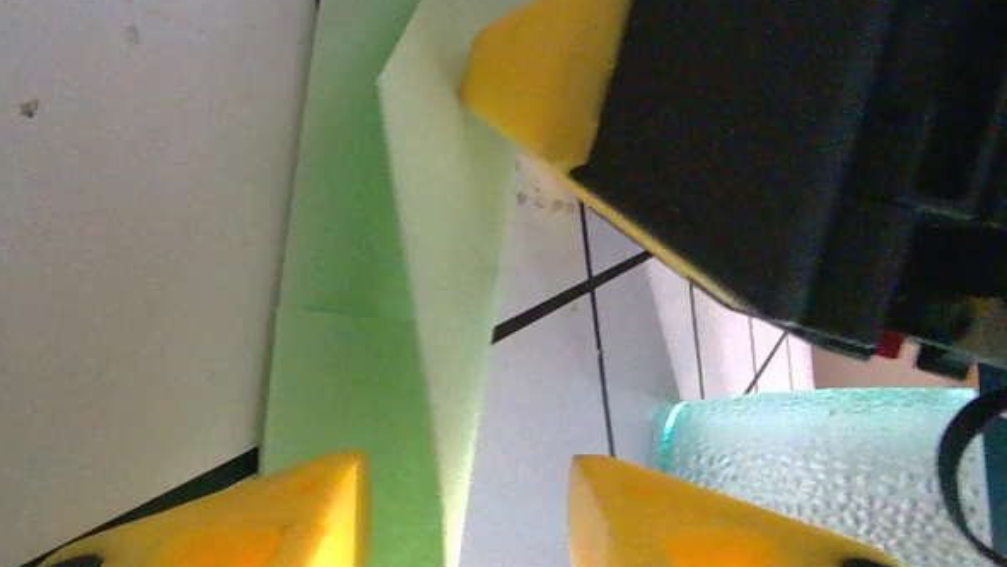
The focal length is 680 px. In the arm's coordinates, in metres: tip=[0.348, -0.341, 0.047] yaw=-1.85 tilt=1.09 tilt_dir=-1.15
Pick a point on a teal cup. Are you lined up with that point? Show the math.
Teal cup: pixel (820, 492)
Going straight down, the gripper lands at: (290, 459)
Error right in the picture ≈ 0.162 m
Error up in the picture ≈ -0.028 m
Picture right, in the arm's axes = (cos(yaw), sin(yaw)) = (cos(-1.85), sin(-1.85)) = (-0.276, -0.961)
Picture up, in the arm's axes = (-sin(yaw), cos(yaw)) = (0.961, -0.276)
Move = error right × picture right + error up × picture up = 0.162 × (-0.276, -0.961) + (-0.028) × (0.961, -0.276) = (-0.072, -0.148) m
Target = tip + move = (0.348, -0.341) + (-0.072, -0.148) = (0.276, -0.489) m
Length of the move = √((-0.072)² + (-0.148)²) = 0.165 m
Lined up (within 0.02 m)? 0.165 ≥ 0.02, so no
